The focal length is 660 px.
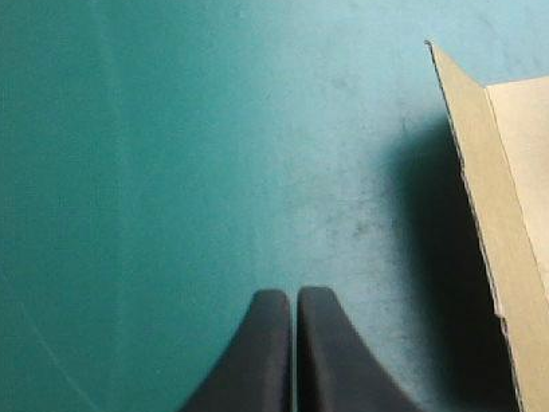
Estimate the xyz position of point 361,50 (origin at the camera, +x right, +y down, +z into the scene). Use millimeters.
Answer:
(49, -87, 364)

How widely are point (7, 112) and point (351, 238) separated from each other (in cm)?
19.6

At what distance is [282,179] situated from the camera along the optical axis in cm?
35.2

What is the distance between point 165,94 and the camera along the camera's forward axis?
36.0cm

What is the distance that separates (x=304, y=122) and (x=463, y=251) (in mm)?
108

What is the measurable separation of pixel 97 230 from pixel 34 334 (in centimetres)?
5.9

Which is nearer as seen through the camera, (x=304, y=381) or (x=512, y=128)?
(x=304, y=381)

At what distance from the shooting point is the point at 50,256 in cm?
34.6

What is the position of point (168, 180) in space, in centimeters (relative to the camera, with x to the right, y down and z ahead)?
(-5.6, -1.4, 35.2)

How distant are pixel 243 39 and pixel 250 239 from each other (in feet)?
0.368

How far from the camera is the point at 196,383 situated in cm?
33.5

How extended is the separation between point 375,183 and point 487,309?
0.085 m

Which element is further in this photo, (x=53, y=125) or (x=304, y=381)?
(x=53, y=125)

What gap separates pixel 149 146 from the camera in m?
0.355

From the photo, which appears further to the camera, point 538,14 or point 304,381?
point 538,14

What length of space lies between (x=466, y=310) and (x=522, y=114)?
10.9 centimetres

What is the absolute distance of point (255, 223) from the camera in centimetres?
34.8

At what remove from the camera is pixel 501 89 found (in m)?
0.354

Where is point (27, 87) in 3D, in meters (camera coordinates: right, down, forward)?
(-0.134, -0.065, 0.362)

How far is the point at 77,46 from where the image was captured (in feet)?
1.201

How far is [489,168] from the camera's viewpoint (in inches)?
11.91
